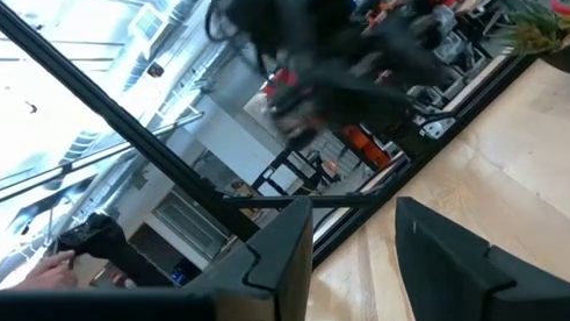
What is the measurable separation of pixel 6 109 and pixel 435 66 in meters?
4.11

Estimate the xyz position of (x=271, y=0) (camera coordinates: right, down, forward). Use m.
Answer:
(-0.012, -0.140, 0.326)

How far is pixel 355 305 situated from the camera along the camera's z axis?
0.53 m

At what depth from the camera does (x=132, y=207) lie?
180.89 inches

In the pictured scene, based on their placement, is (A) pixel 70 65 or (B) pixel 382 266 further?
(A) pixel 70 65

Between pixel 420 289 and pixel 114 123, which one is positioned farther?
pixel 114 123

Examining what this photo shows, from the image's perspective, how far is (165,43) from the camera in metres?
4.57

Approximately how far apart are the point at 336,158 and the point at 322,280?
240.8 centimetres

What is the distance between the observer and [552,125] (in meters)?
0.44

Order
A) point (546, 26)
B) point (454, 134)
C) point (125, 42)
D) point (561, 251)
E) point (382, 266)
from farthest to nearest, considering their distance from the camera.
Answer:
point (125, 42) → point (454, 134) → point (382, 266) → point (546, 26) → point (561, 251)

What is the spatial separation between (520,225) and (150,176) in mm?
4624

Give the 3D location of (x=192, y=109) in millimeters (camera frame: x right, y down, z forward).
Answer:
(-1174, -648, 4866)

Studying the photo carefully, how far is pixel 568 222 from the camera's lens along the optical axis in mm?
315

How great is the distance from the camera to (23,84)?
346.3cm

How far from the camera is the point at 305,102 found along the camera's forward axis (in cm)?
29.2

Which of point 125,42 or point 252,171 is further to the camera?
point 252,171

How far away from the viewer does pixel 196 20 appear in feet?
15.10

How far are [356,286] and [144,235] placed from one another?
4422 millimetres

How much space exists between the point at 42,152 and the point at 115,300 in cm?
477.7

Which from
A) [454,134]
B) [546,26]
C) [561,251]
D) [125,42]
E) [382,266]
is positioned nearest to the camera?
[561,251]

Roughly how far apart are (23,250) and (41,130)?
1.48 m

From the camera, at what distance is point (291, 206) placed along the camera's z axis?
99 mm

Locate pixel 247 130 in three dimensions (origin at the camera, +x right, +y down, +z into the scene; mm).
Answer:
(-465, -383, 4847)
